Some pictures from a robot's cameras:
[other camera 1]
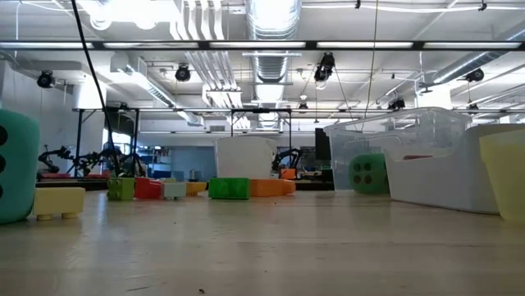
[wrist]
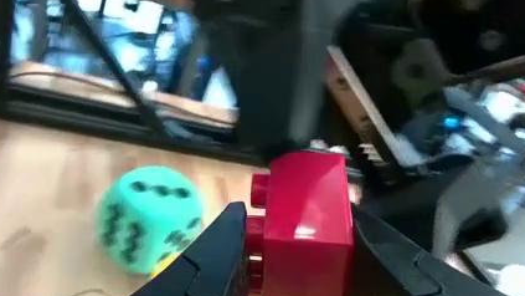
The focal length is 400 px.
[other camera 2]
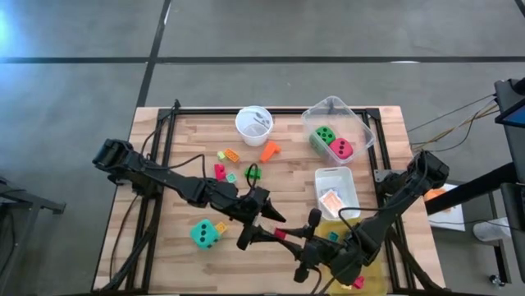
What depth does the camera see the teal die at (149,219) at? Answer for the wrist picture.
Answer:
That's 37.8 centimeters.
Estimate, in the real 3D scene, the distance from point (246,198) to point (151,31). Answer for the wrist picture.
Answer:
About 221.4 centimeters.
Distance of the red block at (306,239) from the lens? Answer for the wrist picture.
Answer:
8.5 centimeters or so.
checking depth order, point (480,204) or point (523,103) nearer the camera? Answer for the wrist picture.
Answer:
Pretty sure it's point (480,204).
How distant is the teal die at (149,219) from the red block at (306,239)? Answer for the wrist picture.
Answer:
Approximately 31.8 centimeters.
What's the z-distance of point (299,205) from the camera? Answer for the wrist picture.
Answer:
9.1 centimeters, roughly.
